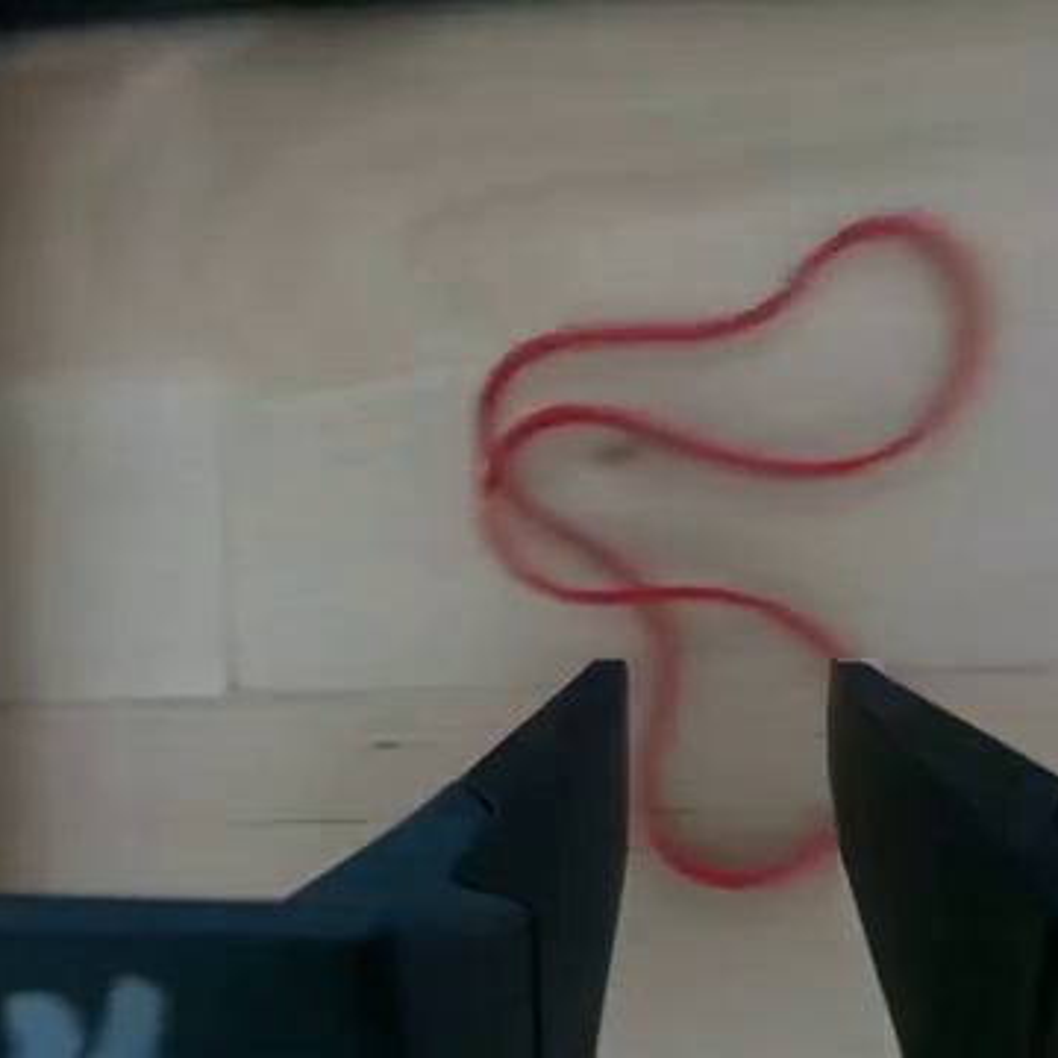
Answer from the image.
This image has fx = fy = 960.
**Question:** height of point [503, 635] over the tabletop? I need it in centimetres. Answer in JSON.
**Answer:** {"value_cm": 0.0}

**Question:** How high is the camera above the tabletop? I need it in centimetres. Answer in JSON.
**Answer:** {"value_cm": 12.9}

